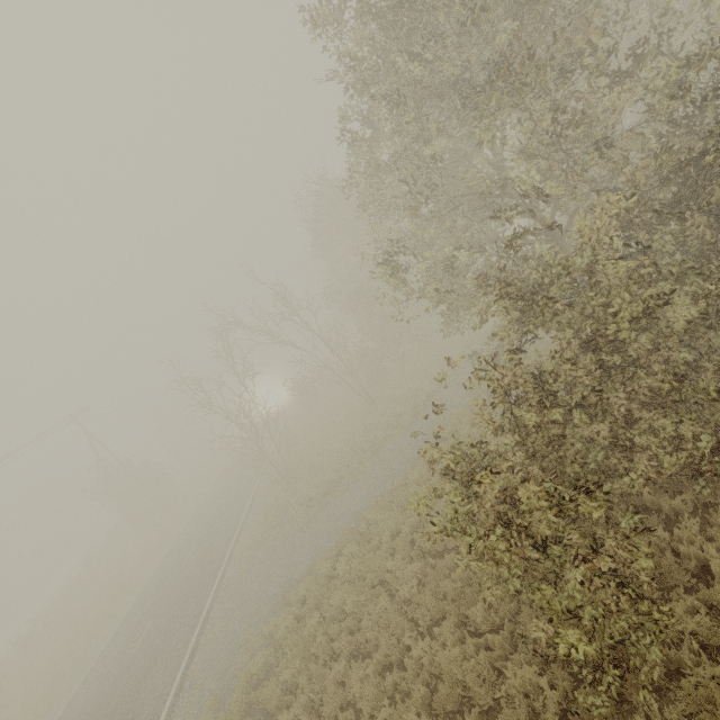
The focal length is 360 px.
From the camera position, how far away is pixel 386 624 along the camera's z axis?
26.9 feet

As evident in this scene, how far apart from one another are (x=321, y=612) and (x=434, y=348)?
56.1 ft

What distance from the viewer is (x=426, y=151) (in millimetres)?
8398

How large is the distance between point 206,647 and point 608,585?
524 inches

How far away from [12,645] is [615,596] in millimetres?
34682

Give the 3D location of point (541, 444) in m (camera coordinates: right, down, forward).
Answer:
(3.04, 1.42, 6.02)

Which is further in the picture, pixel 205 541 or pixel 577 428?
pixel 205 541

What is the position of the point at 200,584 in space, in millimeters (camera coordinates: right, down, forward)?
(-7061, 9956, 15969)

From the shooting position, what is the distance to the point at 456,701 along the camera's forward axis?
627 cm

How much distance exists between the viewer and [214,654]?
1152 cm

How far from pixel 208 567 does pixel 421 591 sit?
12.7 m

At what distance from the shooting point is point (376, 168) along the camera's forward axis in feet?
35.0

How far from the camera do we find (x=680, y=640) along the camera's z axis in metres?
5.04

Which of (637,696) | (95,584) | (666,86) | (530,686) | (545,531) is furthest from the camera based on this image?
(95,584)

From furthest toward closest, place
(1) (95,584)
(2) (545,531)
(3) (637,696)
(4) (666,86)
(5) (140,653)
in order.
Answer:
(1) (95,584) → (5) (140,653) → (4) (666,86) → (3) (637,696) → (2) (545,531)

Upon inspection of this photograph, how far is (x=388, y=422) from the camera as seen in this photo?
1883cm

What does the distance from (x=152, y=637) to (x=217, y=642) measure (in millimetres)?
4786

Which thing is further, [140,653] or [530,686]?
[140,653]

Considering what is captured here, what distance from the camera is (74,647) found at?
19281 mm

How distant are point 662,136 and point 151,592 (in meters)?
26.6

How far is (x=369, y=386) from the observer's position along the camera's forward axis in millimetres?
22422

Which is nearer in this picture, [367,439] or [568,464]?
[568,464]
